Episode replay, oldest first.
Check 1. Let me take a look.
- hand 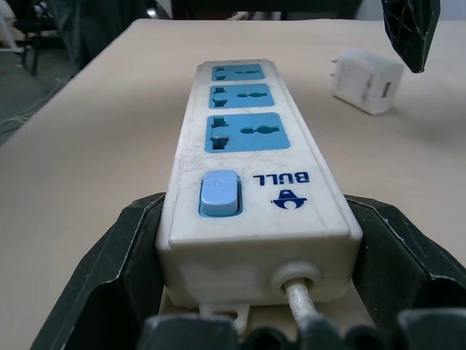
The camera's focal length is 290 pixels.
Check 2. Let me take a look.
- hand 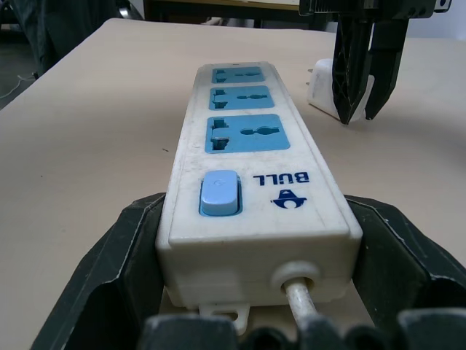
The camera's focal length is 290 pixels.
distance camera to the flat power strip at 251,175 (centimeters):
9.2
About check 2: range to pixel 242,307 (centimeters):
8.5
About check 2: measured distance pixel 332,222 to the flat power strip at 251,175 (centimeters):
2.9
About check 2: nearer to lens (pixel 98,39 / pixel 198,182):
pixel 198,182
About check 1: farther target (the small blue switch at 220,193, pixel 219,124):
pixel 219,124
